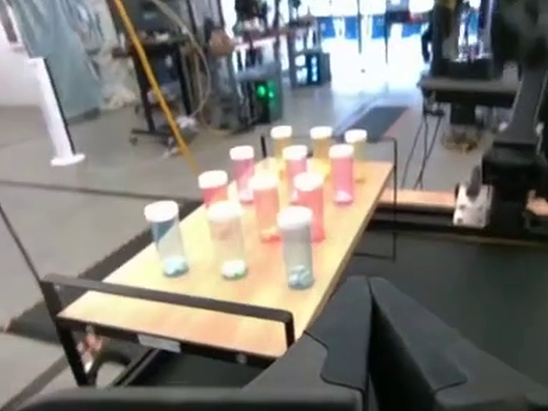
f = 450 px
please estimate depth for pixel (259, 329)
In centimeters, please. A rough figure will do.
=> 32 centimeters.
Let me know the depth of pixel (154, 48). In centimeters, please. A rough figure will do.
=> 446 centimeters.
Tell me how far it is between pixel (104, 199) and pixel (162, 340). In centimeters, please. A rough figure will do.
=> 335 centimeters.
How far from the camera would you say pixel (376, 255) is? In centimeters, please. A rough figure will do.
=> 69 centimeters.
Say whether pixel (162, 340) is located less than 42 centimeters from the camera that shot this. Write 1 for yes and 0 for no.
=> 1
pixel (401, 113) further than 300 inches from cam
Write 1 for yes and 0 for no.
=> 0
